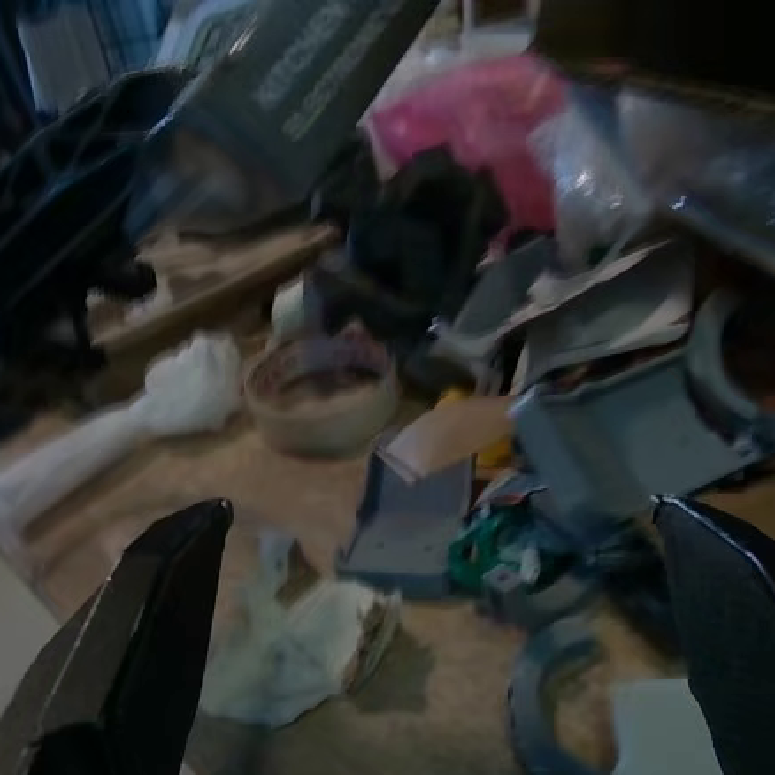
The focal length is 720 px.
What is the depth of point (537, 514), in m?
0.234
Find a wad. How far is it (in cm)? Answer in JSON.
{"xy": [294, 634], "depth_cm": 24.4}
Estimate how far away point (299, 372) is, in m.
0.409
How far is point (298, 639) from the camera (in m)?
0.242
